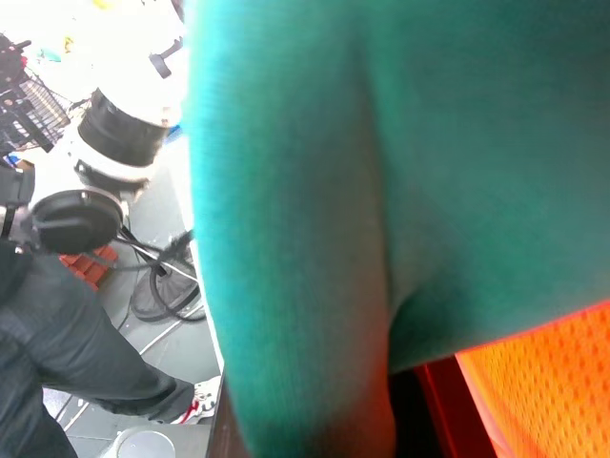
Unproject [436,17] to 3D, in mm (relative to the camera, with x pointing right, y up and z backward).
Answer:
(23, 35, -62)

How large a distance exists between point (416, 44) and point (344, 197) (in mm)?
28

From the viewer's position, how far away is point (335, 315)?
0.061m

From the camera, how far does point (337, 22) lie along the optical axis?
6.1cm

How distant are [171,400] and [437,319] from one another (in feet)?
3.308

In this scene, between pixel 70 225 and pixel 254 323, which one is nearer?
pixel 254 323

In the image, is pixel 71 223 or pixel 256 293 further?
pixel 71 223

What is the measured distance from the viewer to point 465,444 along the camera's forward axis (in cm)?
6.2

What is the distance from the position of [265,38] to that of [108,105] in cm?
24.1

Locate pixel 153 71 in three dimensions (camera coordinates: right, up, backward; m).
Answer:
(-0.095, 0.103, -0.243)

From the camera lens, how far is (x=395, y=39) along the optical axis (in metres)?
0.063

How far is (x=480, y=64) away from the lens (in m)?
0.064

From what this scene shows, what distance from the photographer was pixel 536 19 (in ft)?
0.198

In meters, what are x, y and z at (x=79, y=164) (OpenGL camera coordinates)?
(-0.165, 0.048, -0.280)

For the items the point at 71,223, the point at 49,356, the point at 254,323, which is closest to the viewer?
the point at 254,323

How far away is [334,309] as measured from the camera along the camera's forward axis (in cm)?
6.1

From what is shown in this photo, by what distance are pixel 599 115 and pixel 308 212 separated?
52 millimetres

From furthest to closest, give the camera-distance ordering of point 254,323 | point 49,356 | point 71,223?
point 49,356
point 71,223
point 254,323

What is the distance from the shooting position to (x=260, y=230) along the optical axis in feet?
0.204

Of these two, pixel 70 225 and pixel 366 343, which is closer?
pixel 366 343

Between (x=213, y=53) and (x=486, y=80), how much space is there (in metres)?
0.047

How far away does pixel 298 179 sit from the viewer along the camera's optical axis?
61 millimetres
